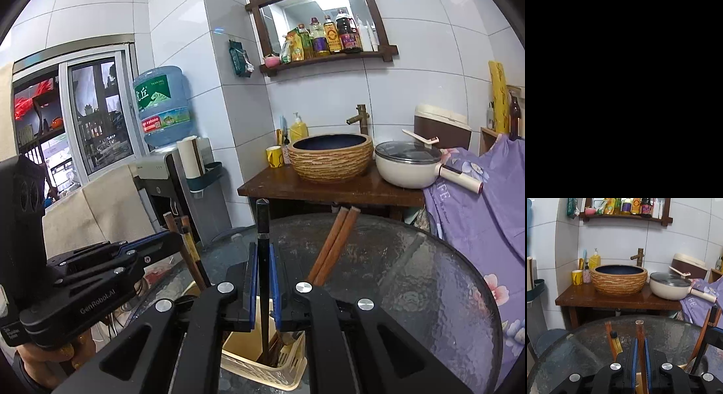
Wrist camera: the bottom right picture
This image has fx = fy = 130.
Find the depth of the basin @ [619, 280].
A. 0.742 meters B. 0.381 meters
A. 0.742 meters
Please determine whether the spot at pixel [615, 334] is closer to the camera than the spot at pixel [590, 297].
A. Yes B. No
A. Yes
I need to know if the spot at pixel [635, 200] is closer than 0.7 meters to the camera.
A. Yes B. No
B. No
